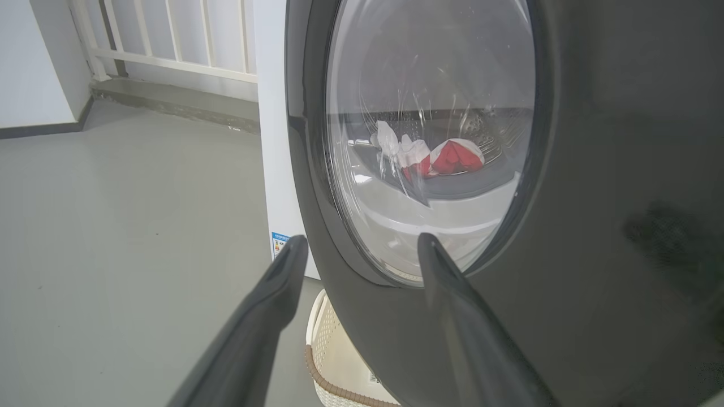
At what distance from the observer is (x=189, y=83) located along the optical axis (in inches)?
48.08

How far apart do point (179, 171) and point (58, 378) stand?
708 millimetres

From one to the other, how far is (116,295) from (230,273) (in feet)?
0.77

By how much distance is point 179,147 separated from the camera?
1.14 metres

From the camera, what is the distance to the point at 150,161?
1045 mm

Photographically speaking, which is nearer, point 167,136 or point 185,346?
point 185,346

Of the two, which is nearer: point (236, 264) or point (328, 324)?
point (328, 324)

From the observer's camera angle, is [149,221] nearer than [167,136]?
Yes

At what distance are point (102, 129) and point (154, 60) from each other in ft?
1.33

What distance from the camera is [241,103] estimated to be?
1233 millimetres

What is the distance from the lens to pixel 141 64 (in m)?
1.17

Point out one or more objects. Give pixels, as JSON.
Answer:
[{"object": "glass", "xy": [429, 130]}]

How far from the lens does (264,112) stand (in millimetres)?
452

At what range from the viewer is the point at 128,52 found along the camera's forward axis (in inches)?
42.75

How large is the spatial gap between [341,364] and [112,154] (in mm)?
1185

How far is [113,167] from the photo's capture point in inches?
39.28

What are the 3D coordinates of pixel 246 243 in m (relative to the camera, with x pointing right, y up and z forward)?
(-0.311, -0.129, 0.766)

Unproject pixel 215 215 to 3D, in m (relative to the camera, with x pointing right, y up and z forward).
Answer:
(-0.440, -0.057, 0.848)
